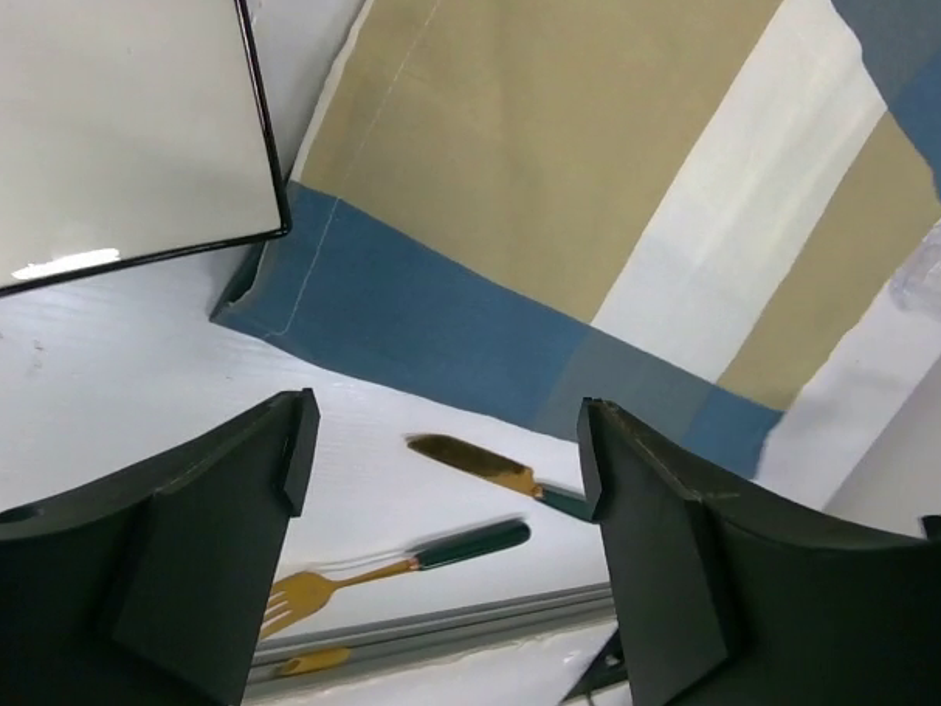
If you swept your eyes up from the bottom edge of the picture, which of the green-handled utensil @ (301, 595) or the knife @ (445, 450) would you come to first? The green-handled utensil.
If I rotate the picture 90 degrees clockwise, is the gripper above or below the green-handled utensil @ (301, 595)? Below.
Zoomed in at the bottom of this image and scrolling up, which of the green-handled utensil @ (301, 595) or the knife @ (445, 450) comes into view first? The green-handled utensil.
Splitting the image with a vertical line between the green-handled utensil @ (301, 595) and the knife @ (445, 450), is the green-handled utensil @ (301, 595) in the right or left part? Left.
